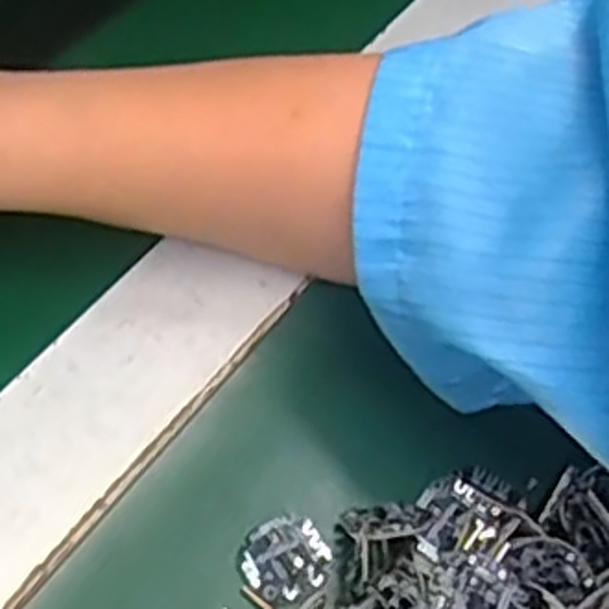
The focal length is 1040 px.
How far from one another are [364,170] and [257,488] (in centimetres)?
9.5

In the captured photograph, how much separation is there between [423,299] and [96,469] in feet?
0.34

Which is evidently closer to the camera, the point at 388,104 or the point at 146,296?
the point at 388,104

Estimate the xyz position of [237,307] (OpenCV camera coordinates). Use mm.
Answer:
(-22, 1, 336)

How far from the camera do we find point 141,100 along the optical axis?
0.985ft

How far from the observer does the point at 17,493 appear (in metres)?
0.29

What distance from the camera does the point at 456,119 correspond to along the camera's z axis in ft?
0.94

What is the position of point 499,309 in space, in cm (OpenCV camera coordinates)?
(4.9, 0.1, 26.7)

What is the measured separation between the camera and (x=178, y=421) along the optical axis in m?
0.31

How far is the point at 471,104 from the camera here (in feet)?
0.95

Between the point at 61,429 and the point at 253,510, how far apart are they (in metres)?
0.06

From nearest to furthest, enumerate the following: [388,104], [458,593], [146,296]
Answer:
1. [458,593]
2. [388,104]
3. [146,296]

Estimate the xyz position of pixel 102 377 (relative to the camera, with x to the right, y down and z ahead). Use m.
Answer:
(-0.061, 0.022, 0.315)

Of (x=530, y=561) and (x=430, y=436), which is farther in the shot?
(x=430, y=436)

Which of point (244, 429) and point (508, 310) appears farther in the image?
point (244, 429)

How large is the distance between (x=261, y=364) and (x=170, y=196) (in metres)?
0.06

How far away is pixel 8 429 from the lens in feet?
0.99

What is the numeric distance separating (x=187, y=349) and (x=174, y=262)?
1.31 inches

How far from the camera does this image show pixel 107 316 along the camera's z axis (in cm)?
32.8

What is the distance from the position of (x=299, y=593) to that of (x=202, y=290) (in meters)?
0.10

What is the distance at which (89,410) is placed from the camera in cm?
30.8

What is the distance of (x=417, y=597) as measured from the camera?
0.847ft

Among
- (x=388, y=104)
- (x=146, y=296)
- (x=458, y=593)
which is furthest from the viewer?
(x=146, y=296)
